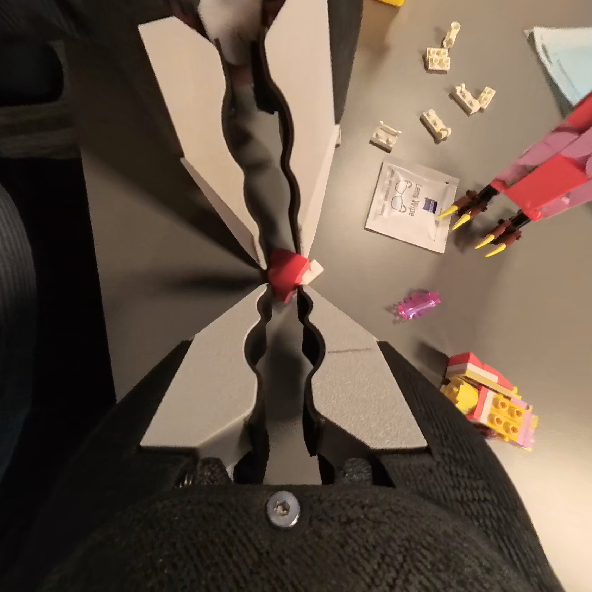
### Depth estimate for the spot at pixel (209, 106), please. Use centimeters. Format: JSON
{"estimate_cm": 11.4}

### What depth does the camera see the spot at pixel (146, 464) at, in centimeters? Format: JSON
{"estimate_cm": 5.8}

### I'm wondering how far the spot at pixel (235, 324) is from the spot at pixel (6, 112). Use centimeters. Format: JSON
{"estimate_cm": 138.4}

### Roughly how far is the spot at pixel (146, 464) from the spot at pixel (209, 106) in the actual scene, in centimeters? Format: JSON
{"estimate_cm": 12.4}

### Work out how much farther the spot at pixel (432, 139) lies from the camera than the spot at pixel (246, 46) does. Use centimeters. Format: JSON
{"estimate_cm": 7.3}

